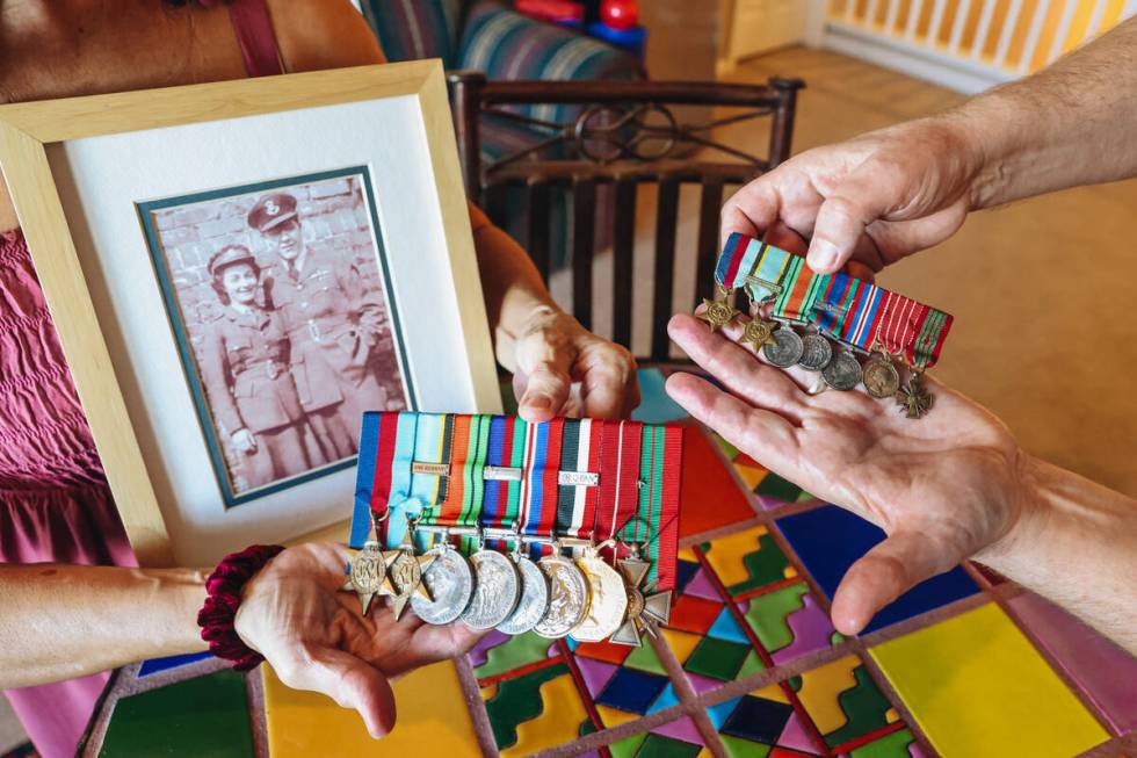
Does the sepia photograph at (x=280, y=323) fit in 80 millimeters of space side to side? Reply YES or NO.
NO

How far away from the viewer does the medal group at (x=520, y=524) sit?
approximately 545 millimeters

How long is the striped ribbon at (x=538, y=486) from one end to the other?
approximately 157 millimeters

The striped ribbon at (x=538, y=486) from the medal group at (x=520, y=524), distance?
approximately 20 millimeters

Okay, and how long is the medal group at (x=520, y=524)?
approximately 159 millimeters

